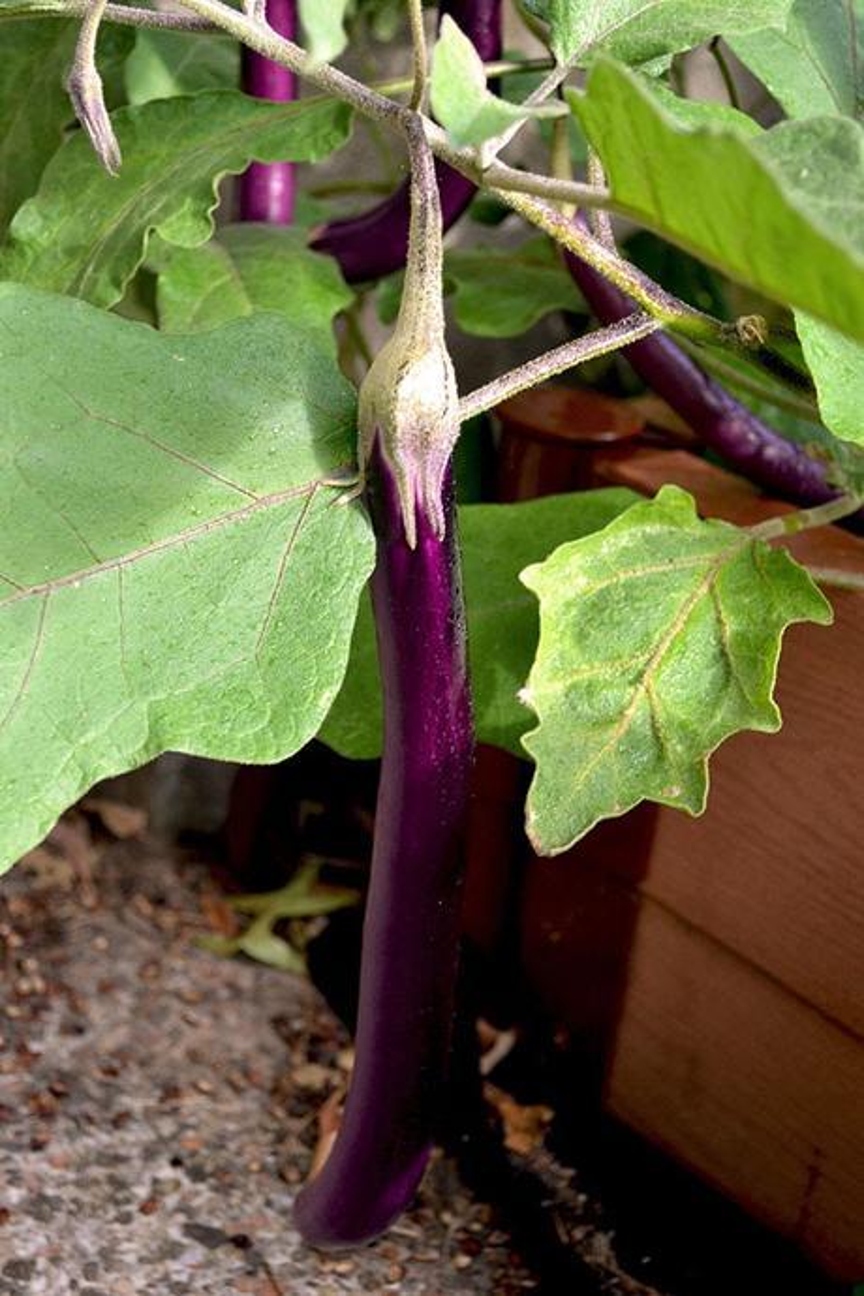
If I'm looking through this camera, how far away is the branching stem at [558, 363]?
About 0.673 m

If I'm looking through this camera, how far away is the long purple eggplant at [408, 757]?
About 0.707 m

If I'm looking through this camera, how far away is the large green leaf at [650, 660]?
About 0.708 m

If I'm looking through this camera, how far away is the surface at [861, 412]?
About 0.667 m

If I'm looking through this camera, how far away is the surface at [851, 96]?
About 0.788 m

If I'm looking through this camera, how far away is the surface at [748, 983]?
About 0.840 m

